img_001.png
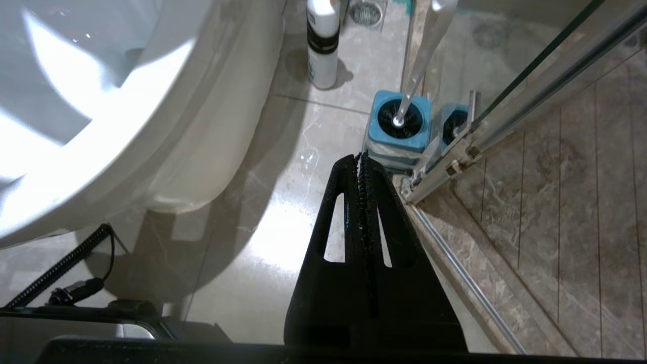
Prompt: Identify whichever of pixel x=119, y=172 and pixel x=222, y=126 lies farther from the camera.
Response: pixel x=222, y=126

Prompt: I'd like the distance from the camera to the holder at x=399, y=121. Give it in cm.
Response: ~54.5 cm

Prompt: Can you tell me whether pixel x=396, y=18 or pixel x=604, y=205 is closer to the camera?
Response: pixel x=604, y=205

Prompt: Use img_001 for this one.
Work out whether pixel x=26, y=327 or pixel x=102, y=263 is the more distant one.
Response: pixel x=102, y=263

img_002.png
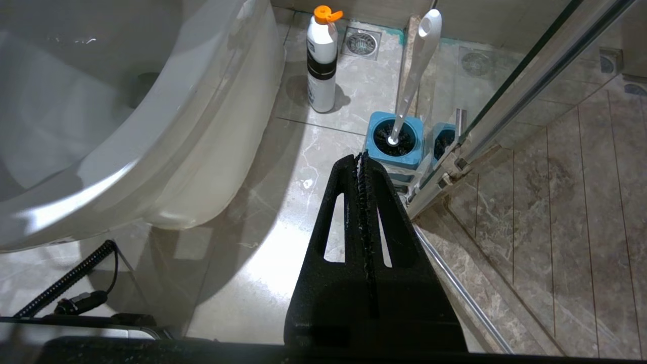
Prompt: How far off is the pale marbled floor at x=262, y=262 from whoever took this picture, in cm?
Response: ~64.7 cm

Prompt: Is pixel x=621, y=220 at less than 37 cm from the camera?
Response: no

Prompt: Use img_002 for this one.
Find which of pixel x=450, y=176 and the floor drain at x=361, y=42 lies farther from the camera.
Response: the floor drain at x=361, y=42

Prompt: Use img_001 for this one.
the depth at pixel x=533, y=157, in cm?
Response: ~67.2 cm

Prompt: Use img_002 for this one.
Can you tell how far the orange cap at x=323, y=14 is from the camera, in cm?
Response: ~56.8 cm

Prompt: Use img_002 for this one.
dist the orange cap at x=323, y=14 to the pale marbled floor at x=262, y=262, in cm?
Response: ~47.3 cm

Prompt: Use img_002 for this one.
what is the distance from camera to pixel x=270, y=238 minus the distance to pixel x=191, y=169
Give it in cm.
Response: ~18.2 cm

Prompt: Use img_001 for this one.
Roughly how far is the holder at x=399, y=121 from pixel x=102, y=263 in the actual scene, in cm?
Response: ~60.7 cm

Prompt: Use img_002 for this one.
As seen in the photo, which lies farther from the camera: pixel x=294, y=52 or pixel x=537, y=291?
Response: pixel x=294, y=52

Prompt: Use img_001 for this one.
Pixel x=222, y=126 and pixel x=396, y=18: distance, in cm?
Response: ~52.5 cm

